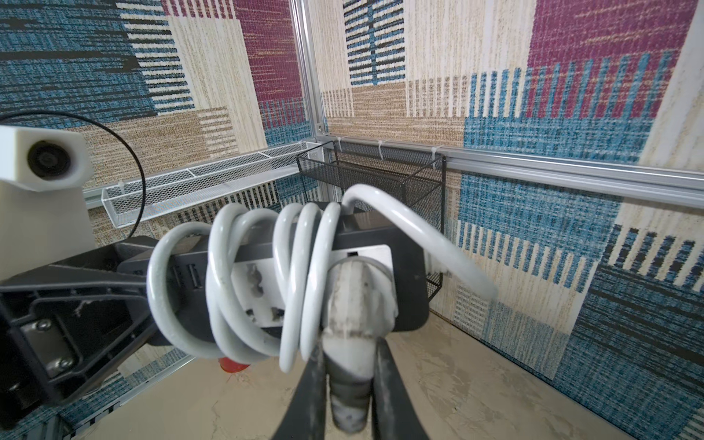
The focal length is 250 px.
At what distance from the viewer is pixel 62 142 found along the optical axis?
143 millimetres

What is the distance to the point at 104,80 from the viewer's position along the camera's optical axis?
437 millimetres

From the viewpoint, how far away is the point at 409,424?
2.21 inches

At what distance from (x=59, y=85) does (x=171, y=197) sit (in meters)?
0.22

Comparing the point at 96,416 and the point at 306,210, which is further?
the point at 96,416

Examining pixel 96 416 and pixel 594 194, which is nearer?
pixel 594 194

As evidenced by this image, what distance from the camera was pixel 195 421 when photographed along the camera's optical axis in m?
0.48

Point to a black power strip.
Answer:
(407, 274)

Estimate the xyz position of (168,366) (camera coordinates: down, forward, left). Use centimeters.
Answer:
(35.3, 63.1, 45.9)

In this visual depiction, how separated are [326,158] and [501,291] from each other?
503 mm

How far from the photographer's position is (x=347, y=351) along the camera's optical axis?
0.233ft

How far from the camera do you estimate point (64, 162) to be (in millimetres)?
146

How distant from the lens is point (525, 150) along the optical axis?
381 millimetres

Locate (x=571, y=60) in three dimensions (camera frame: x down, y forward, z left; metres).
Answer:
(-0.182, 0.307, -0.278)

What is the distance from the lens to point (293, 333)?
0.10m

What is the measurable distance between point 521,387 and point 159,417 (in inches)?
27.68

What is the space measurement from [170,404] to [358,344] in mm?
660

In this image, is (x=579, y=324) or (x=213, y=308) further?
(x=579, y=324)
